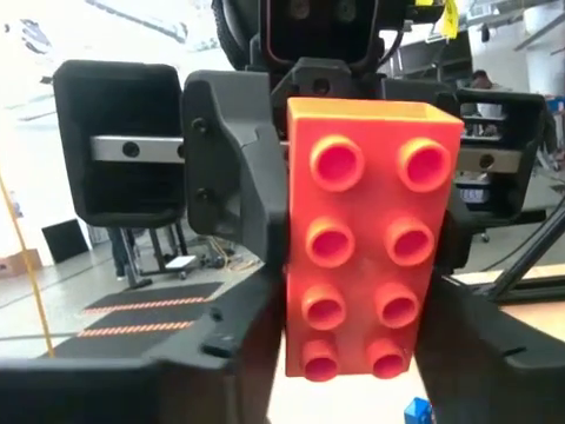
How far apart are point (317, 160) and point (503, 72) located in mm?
5576

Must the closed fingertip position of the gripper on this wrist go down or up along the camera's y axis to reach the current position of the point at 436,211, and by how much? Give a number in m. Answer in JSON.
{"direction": "up", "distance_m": 0.020}

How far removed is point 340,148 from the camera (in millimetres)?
73

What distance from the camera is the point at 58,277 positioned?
5412mm

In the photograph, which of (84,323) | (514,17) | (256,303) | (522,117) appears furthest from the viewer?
(514,17)

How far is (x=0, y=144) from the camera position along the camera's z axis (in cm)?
501.4

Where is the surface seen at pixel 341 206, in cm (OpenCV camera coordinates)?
(1.3, -0.1, 7.9)

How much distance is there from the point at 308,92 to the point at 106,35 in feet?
17.991

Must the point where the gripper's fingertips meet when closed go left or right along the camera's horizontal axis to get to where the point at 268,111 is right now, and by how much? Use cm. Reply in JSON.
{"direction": "left", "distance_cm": 2.3}

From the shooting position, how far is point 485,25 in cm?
454.4

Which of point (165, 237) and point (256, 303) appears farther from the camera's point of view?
point (165, 237)

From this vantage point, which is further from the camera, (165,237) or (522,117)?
(165,237)

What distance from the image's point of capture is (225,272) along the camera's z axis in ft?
14.144

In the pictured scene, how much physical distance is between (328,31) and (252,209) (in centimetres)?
10.9

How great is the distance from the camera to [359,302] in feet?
0.290

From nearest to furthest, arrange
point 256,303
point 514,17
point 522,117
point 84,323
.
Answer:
point 256,303 → point 522,117 → point 84,323 → point 514,17

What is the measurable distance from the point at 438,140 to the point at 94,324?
4.074 meters

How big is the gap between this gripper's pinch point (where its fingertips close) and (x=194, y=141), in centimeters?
7.3

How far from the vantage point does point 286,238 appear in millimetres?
84

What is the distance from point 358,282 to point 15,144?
19.831ft

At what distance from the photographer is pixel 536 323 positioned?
59.7 cm

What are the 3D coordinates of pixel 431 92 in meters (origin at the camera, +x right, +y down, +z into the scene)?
(0.059, -0.047, 0.146)

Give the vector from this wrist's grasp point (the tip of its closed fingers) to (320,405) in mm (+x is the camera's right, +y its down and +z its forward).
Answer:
(36, 254, 424)

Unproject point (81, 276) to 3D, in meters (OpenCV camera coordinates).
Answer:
(-2.693, 0.868, 5.336)

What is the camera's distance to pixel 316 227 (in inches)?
3.12

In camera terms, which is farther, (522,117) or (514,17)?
(514,17)

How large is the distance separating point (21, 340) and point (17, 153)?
103.74 inches
